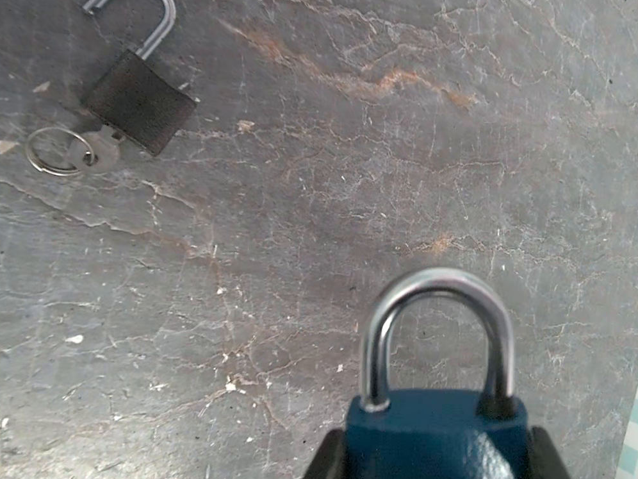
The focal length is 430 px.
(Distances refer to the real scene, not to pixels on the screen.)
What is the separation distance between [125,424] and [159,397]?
15 millimetres

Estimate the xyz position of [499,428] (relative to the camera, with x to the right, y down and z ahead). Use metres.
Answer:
(0.035, 0.034, 0.080)

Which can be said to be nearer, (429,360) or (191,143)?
(191,143)

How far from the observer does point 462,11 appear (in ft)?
0.927

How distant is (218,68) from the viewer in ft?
0.730

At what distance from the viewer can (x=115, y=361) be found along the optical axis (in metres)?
0.224

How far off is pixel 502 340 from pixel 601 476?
0.553m

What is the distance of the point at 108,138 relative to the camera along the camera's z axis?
209mm

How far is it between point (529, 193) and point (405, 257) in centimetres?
14.3

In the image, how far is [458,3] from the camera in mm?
280

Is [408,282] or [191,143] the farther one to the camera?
[191,143]

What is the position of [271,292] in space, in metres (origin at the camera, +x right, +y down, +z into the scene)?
(-0.022, 0.026, 0.250)

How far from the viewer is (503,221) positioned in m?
0.331

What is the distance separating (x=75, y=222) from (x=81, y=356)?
5.4cm

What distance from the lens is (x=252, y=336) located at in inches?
9.80

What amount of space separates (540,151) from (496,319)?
316 mm

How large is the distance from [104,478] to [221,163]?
14.1 cm

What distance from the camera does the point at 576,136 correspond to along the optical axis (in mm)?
365

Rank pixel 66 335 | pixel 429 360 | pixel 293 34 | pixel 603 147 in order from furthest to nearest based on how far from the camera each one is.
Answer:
pixel 603 147, pixel 429 360, pixel 293 34, pixel 66 335

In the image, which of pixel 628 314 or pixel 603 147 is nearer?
pixel 603 147

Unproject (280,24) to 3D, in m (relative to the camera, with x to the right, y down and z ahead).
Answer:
(-0.017, -0.106, 0.232)

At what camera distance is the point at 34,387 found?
213 millimetres

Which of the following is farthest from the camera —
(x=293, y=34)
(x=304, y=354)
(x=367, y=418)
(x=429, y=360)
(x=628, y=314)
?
(x=628, y=314)
